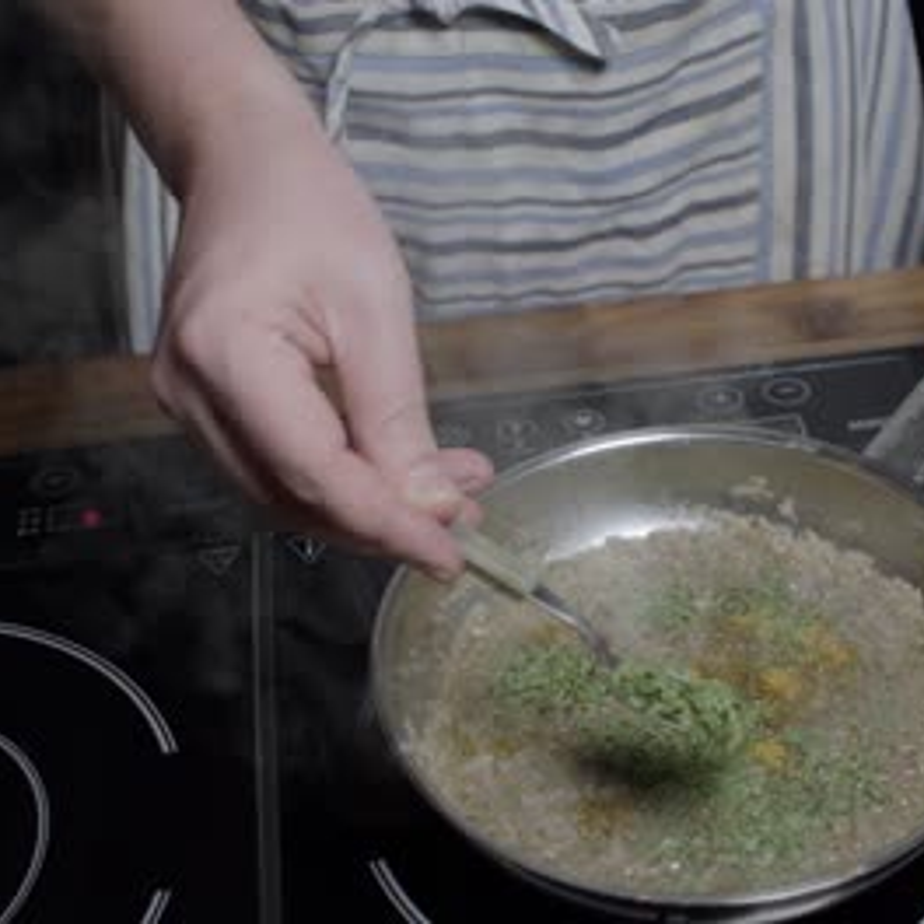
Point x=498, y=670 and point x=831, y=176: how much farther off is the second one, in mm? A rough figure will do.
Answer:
229 millimetres.
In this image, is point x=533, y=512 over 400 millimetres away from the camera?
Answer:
Yep.
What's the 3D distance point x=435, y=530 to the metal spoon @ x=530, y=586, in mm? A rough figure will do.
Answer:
69 millimetres.
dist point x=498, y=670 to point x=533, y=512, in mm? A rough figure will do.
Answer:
67 millimetres.
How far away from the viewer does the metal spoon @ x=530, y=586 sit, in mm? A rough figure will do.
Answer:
793 millimetres.
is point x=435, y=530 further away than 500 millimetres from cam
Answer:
Yep.
